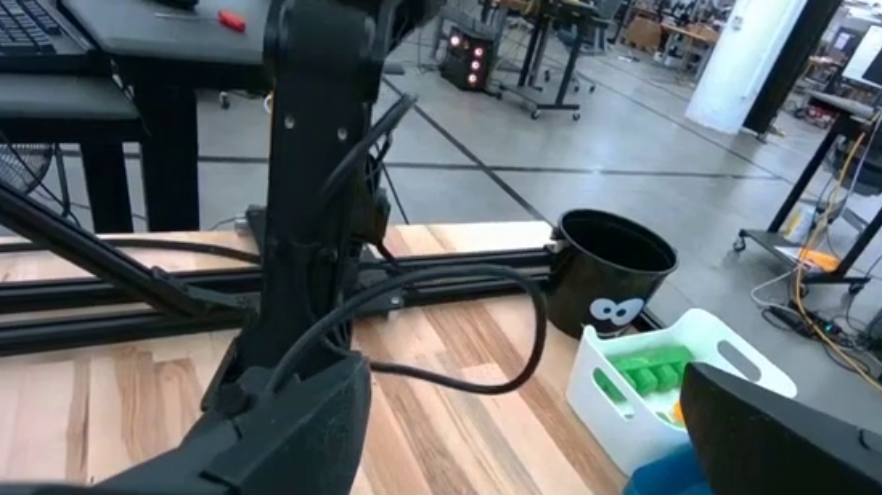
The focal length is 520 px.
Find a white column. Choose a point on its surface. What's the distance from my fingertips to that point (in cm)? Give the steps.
Where the fingertips would meet: pixel (529, 380), depth: about 10.9 cm
White column: pixel (723, 77), depth: about 546.8 cm
Ahead = object depth - fingertip depth = 546.8 - 10.9 = 535.9 cm
Right of the fingertips: about 257.3 cm
Down from the fingertips: about -226.5 cm
Distance = sqrt(ahead^2 + right^2 + down^2) = sqrt(535.9^2 + 257.3^2 + (-226.5)^2) = 636.2 cm
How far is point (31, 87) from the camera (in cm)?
66.2
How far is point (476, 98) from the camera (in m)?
4.979
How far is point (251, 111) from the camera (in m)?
3.373
